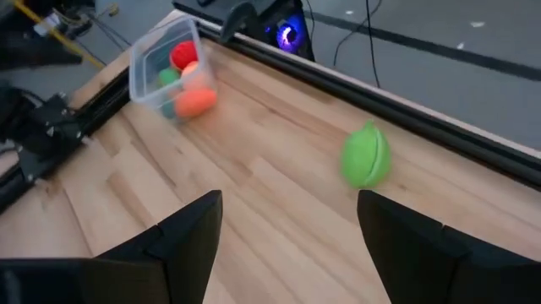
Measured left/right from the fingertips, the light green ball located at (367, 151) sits 9.2 cm right.
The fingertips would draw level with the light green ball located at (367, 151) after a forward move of 17.4 cm.
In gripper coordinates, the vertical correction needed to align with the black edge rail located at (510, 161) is 4.2 cm down.
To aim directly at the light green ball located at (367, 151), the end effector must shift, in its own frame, down.
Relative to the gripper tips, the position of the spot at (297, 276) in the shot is lower.
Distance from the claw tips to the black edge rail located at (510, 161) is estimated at 26.6 cm.
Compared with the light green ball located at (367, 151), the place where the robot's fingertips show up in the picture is lower.
